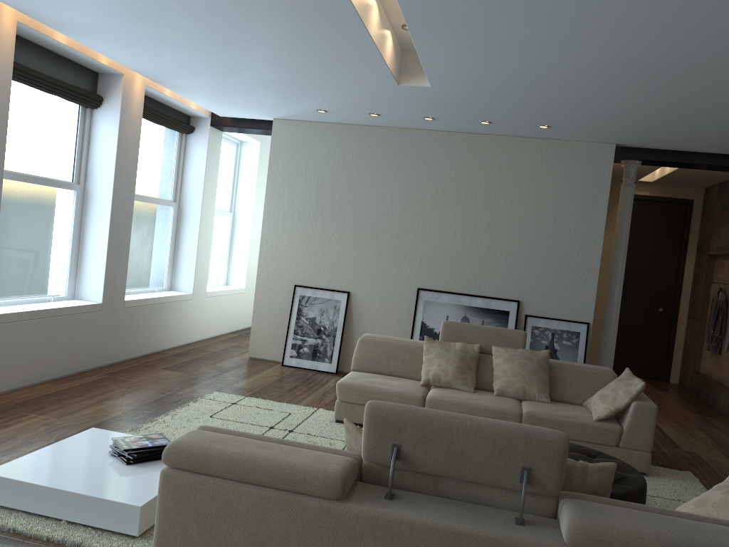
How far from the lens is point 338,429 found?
5.26m

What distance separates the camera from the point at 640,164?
7353 millimetres

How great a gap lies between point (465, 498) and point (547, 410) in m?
2.87

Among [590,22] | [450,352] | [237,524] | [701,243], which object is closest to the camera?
[237,524]

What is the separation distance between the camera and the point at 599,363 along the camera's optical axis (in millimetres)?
7491

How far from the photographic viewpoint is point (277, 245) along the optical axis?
7820 mm

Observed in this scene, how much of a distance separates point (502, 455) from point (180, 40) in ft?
13.5

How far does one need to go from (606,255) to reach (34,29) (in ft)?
26.7

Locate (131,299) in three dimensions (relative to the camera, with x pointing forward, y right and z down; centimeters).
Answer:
(701, -259, 29)

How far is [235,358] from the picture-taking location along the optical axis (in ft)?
25.5

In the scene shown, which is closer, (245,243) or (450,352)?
(450,352)

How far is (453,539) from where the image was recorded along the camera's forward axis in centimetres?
227

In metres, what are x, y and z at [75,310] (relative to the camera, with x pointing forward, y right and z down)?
(6.05, -2.77, 0.36)

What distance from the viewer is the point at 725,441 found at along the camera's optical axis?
6.42 m

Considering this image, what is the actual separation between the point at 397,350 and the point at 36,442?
3050 millimetres

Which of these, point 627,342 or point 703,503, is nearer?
point 703,503

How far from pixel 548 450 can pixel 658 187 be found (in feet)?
27.6

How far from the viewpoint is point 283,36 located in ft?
15.0

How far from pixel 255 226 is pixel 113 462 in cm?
693

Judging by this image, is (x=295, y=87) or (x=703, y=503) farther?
(x=295, y=87)

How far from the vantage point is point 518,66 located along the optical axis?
4.65 meters

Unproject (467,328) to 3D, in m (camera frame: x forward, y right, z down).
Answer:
(5.90, 0.96, 0.52)

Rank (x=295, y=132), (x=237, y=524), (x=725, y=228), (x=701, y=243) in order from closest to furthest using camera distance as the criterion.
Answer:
(x=237, y=524)
(x=295, y=132)
(x=725, y=228)
(x=701, y=243)
